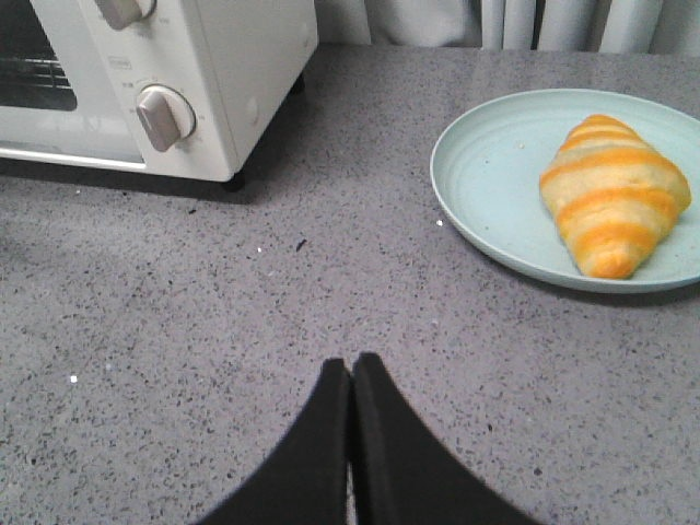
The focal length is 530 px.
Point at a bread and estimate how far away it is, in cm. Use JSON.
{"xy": [610, 193], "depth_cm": 30.5}
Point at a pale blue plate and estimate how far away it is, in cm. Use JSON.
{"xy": [493, 175], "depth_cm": 38.6}
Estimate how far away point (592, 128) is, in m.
0.354
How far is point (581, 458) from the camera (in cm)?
24.5
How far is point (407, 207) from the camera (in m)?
0.374
